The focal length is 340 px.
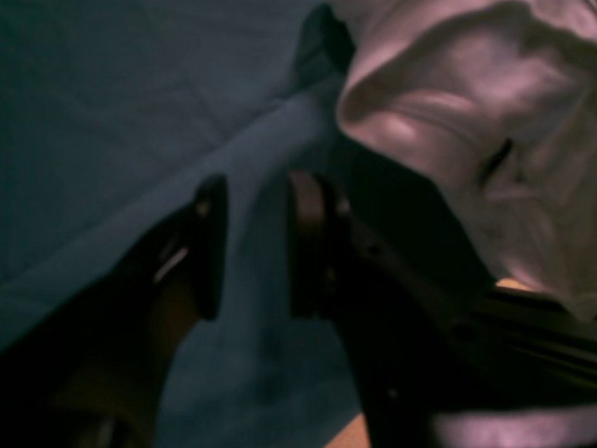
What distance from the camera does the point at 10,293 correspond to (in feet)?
0.483

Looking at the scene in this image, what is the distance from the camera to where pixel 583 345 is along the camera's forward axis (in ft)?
0.803

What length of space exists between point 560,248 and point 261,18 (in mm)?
186

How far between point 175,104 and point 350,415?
0.191m

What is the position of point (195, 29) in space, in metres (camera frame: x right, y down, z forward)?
(-0.055, -0.103, 0.175)

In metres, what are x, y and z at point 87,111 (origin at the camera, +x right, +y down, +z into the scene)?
(-0.105, -0.056, 0.160)

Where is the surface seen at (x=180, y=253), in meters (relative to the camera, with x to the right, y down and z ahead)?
(-0.029, 0.007, 0.080)

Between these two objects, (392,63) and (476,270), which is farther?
(476,270)

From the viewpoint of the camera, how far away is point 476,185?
159mm

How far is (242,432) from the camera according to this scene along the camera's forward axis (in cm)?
17.3

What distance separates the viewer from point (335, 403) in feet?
0.610

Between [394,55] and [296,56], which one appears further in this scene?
[296,56]

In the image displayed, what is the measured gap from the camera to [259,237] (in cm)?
18.0

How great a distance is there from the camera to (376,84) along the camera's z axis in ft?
0.450

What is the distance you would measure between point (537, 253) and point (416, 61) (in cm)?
10.3

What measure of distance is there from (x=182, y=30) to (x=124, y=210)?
0.098m

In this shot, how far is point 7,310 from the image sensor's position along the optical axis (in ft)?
0.482

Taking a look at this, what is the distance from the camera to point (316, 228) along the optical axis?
0.308 feet

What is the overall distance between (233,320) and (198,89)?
122 mm

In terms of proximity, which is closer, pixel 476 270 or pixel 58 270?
pixel 58 270

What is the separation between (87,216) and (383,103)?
0.145 metres
